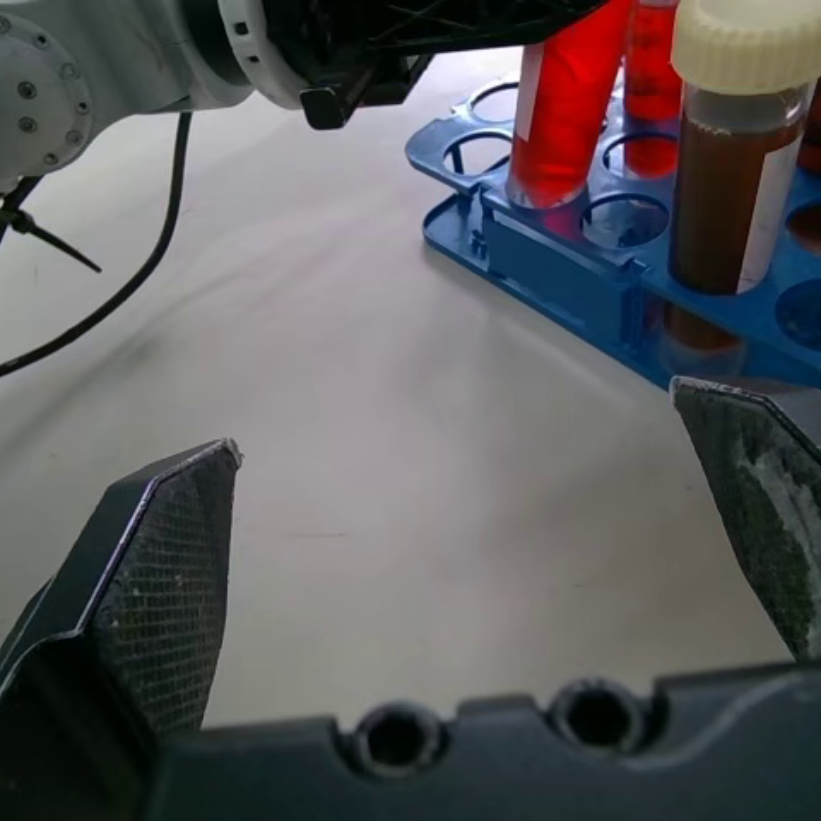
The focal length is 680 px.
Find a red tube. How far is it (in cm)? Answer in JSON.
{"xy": [568, 72], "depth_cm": 20.0}
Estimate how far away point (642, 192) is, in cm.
23.4
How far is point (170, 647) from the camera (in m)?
0.073
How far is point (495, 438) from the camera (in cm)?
23.8
